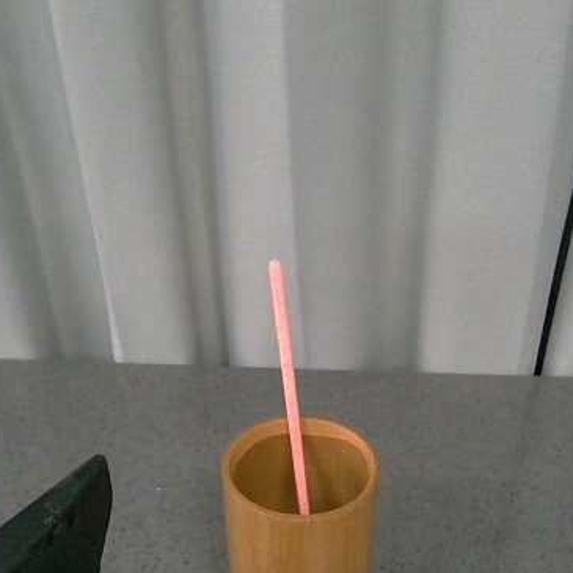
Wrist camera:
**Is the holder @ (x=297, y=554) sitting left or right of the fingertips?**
Left.

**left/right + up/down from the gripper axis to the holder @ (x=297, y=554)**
Left by 1.2 cm, down by 17.4 cm.

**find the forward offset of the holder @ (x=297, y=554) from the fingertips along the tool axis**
About 13.2 cm.

